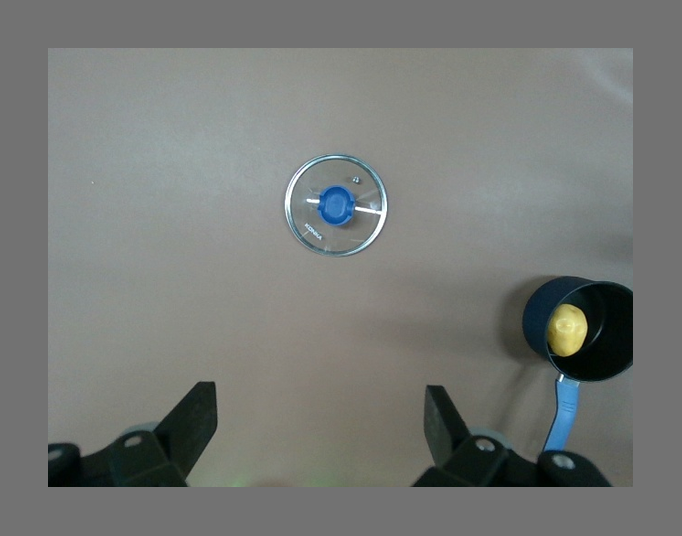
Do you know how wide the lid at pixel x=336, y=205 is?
17.3 cm.
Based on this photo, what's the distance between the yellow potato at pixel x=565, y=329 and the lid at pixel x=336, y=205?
44.4 cm.
